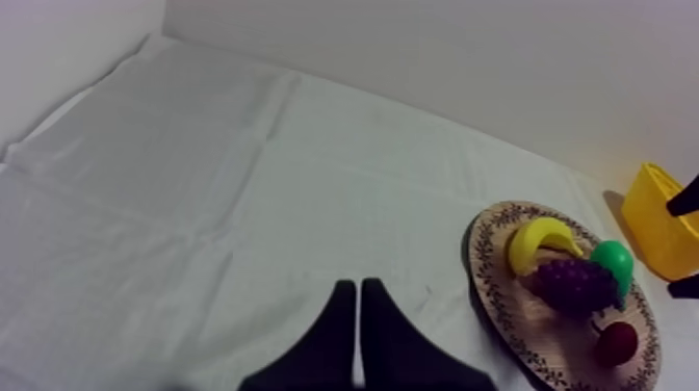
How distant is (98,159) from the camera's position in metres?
0.38

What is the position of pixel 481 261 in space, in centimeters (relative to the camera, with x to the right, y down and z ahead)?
(14.2, 6.8, 41.6)

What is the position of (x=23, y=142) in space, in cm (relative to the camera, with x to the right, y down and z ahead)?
(-38.6, -6.6, 35.7)

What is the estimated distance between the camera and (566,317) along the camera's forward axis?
0.39 meters

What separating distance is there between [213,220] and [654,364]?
0.54 m

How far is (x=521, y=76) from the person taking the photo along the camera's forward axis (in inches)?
25.12

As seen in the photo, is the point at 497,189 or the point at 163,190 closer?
the point at 163,190

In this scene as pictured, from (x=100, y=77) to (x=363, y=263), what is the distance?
473mm

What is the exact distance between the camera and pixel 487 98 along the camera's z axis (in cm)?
67.0

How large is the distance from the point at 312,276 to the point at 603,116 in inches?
25.51

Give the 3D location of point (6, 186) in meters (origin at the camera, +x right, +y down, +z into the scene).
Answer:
(-0.361, -0.013, 0.309)

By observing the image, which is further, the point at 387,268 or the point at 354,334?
the point at 387,268

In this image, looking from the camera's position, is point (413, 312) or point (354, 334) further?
point (413, 312)

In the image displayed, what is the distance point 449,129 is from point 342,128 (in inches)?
8.15

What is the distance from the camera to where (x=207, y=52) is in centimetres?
63.1

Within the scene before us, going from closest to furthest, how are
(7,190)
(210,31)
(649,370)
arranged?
(7,190), (649,370), (210,31)

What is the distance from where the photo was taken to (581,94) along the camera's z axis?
63.8 cm

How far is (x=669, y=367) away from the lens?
15.09 inches

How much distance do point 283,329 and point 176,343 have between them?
0.283ft

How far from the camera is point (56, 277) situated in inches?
10.61

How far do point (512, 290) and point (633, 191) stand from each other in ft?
1.47

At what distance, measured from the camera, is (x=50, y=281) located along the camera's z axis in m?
0.26

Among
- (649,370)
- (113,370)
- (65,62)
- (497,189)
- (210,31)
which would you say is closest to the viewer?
(113,370)
